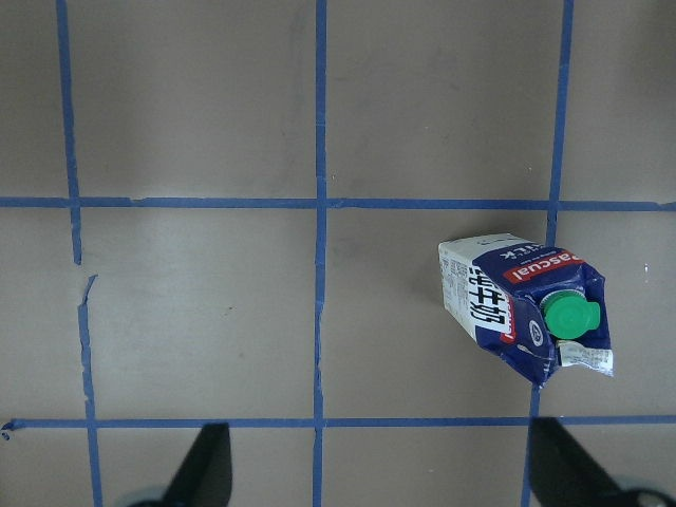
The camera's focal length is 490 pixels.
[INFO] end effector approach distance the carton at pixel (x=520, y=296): 16.7 cm
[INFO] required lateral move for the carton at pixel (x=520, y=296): right
